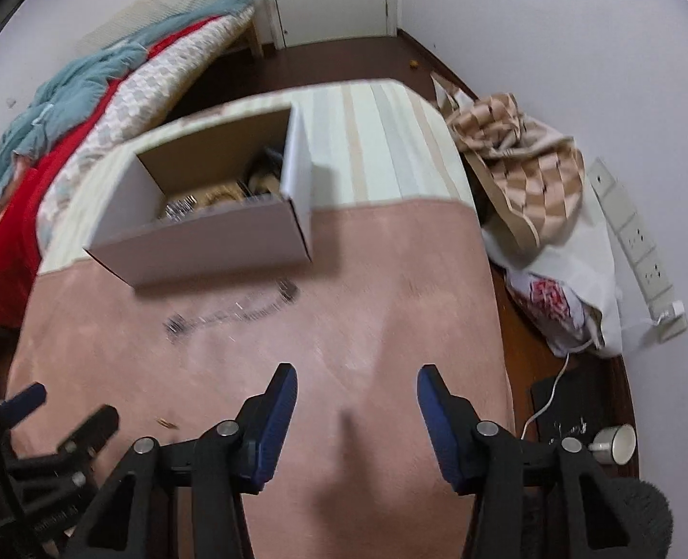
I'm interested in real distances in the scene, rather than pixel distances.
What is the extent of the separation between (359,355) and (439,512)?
0.376ft

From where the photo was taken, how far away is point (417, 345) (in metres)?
0.18

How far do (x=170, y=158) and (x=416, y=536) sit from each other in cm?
36.8

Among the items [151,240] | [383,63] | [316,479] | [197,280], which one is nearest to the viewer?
[316,479]

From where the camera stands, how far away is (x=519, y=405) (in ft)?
1.71

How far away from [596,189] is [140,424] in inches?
35.53

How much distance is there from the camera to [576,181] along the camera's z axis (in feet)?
1.55

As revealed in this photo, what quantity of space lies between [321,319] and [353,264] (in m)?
0.05

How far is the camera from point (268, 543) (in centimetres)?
12.6

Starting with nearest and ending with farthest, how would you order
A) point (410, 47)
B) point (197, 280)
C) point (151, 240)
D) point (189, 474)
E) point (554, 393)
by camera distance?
point (189, 474) → point (151, 240) → point (197, 280) → point (554, 393) → point (410, 47)

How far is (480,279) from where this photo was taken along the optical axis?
8.05 inches

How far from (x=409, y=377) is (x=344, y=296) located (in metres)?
0.07

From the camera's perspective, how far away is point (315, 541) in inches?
4.99

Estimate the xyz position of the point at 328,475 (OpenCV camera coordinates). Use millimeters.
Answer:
(-10, 116, 149)

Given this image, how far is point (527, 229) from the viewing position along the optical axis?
19.50 inches

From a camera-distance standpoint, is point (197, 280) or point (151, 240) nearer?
point (151, 240)

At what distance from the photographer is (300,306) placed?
20.4cm

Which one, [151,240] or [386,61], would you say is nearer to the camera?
[151,240]

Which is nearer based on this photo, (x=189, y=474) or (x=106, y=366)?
(x=189, y=474)

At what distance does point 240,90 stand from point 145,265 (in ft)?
5.36

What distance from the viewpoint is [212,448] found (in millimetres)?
65

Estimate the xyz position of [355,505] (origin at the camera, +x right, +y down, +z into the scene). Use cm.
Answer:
(0.5, 13.3, 13.8)

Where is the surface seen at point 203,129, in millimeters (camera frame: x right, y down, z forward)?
(-128, -137, 222)
